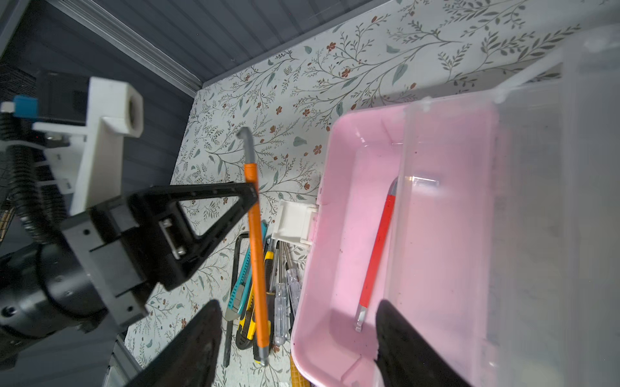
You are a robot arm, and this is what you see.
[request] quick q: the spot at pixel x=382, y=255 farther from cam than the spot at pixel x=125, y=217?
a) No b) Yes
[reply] b
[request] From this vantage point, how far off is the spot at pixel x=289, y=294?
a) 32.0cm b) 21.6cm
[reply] a
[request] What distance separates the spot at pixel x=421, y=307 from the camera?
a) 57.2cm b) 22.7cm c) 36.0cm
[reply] b
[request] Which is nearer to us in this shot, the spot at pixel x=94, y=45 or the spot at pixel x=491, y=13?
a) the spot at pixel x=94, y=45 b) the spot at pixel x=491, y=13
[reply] b
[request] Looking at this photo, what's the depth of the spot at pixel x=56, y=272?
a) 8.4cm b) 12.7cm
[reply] b
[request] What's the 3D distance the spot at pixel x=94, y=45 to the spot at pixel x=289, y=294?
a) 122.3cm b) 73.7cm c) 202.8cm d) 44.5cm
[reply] b
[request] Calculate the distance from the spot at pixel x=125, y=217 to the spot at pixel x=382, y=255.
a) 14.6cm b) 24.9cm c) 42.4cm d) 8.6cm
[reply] b
